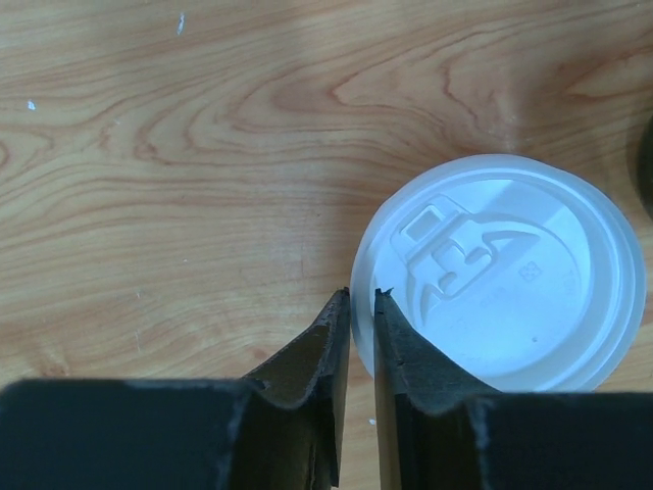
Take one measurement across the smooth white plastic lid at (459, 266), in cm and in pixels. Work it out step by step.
Real size ≈ 9.3 cm
Opposite edges: (357, 254), (646, 290)
Apparent size = sqrt((646 - 357)^2 + (290 - 254)^2) = 291 px
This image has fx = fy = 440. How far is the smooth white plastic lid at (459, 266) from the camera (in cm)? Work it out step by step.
Depth = focal length * real size / apparent size = 440 * 9.3 / 291 = 14.1 cm
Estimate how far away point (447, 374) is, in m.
0.082
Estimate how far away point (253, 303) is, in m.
0.181
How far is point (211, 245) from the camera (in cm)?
17.4
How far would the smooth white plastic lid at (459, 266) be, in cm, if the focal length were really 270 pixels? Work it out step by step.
Depth = focal length * real size / apparent size = 270 * 9.3 / 291 = 8.6 cm
